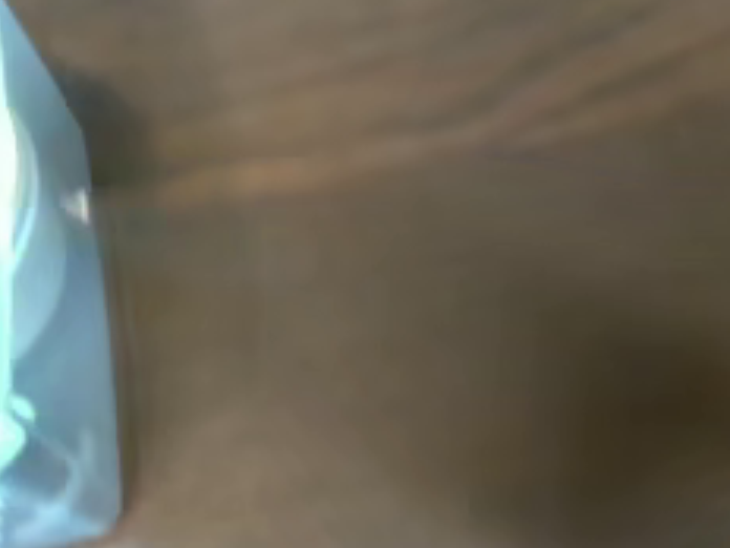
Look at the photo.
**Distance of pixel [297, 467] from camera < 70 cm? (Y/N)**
Y

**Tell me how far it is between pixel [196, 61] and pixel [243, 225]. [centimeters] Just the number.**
8

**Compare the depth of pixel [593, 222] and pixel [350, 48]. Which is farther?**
pixel [350, 48]

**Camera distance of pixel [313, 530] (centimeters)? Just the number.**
31

